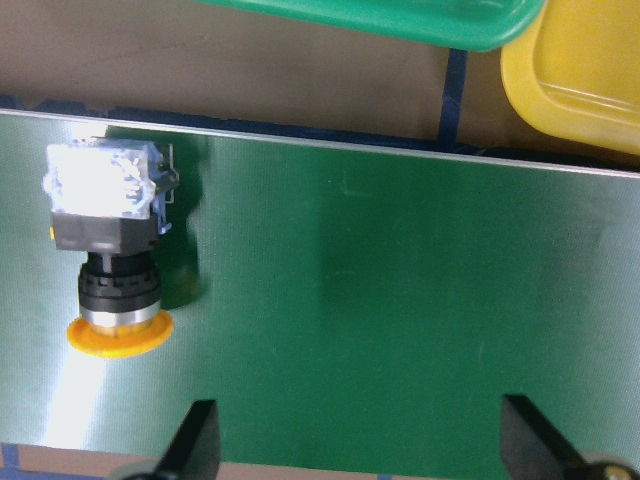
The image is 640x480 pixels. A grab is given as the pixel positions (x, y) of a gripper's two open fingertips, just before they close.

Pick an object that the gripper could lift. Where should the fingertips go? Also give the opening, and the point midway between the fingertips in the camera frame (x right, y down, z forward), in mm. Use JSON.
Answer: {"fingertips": [[51, 238], [199, 239]], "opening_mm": 57, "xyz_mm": [-76, 0, 180]}

